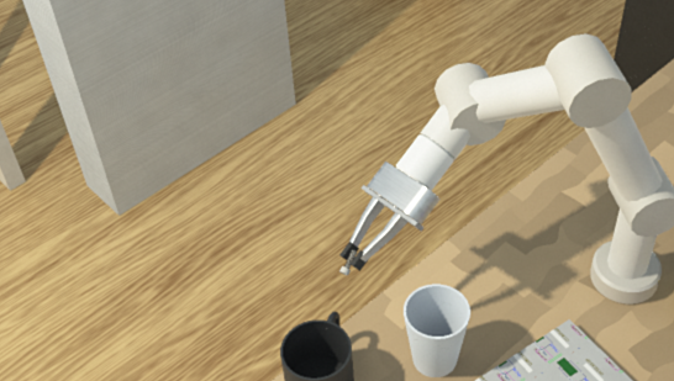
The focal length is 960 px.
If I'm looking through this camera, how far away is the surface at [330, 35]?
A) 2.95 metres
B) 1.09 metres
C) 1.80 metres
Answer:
A
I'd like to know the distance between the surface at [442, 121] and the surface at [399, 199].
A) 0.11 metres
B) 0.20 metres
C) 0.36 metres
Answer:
A
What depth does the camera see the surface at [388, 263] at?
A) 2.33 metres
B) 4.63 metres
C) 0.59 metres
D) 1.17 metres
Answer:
A
